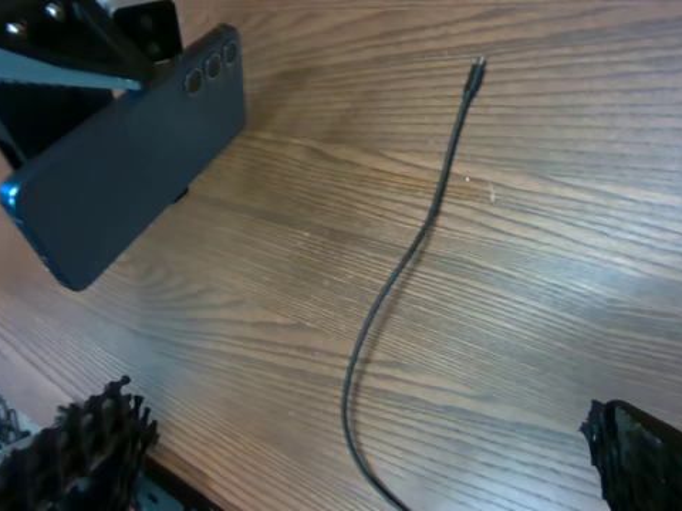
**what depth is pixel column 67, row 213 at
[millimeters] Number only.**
212

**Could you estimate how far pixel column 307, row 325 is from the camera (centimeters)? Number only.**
41.8

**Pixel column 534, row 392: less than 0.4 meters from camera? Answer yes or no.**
Yes.

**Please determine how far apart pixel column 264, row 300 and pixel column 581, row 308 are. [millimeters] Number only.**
276

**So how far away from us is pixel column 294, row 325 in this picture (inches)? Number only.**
16.8

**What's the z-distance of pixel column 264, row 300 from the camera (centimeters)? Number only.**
44.6

